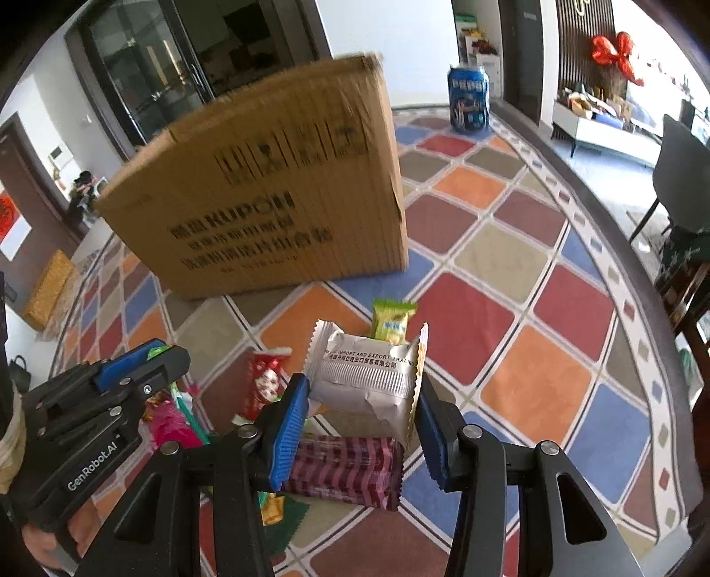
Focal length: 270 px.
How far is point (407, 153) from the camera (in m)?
0.322
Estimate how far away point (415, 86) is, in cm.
100.0
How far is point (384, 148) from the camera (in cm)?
12.2
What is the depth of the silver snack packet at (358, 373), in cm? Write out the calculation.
Physical size: about 4.8 cm
Opposite edges: (304, 363), (420, 386)
Size in the image = sqrt((420 - 304)^2 + (386 - 363)^2) = 118 px
Depth = focal length * physical size / size in the image = 270 * 4.8 / 118 = 11.0 cm
